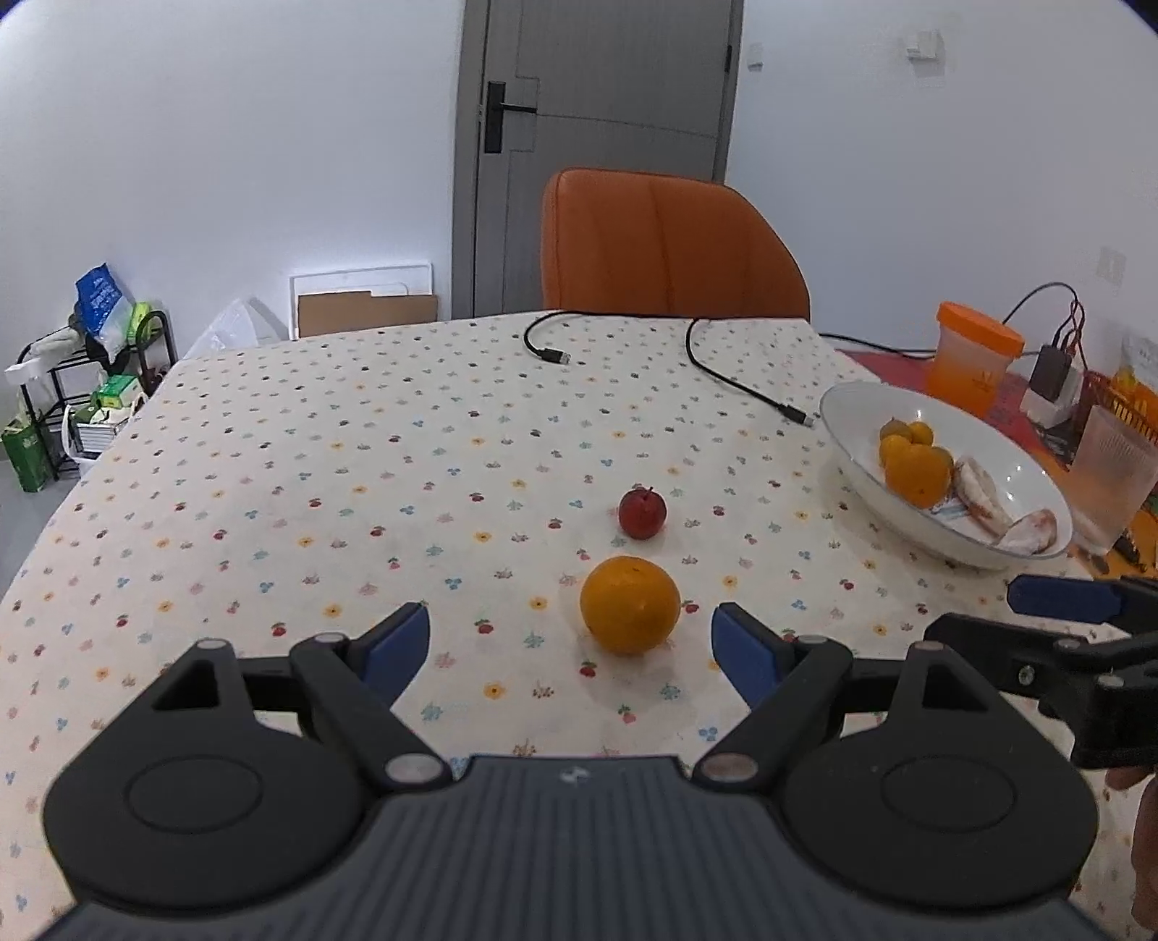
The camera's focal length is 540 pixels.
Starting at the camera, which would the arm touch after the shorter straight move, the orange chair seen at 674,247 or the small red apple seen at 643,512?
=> the small red apple
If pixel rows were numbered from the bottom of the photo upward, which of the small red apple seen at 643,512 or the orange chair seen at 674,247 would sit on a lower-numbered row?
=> the small red apple
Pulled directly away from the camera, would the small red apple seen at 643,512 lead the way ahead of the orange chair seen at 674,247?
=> no
